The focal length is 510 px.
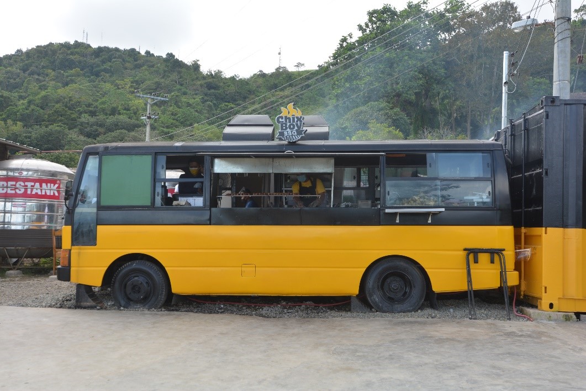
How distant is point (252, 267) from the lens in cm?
847

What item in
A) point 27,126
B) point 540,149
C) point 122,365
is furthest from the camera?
point 27,126

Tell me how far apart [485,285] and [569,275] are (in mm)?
1221

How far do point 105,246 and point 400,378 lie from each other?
18.5 feet

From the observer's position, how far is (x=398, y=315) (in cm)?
823

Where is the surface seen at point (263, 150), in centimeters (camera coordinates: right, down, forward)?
(-50, -76, 861)

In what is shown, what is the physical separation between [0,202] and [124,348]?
415 inches

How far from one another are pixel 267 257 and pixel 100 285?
2.89m

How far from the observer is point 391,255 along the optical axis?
8.42 m

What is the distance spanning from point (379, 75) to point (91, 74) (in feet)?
135

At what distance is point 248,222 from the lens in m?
8.58

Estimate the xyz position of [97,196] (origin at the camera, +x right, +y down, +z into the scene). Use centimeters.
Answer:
(-336, 1, 873)

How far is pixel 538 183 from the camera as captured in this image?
26.7ft

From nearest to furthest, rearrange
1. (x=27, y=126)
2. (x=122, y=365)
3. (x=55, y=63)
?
(x=122, y=365), (x=27, y=126), (x=55, y=63)

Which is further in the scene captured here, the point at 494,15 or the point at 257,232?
the point at 494,15

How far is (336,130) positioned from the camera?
36094 mm

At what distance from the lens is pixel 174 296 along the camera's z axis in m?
9.16

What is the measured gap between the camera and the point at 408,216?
837 cm

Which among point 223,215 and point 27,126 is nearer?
point 223,215

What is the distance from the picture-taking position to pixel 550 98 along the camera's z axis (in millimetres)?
7914

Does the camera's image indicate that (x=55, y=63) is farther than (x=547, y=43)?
Yes

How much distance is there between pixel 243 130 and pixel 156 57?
65.4 m

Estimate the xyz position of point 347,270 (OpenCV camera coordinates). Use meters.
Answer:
(0.89, 1.24, 8.39)
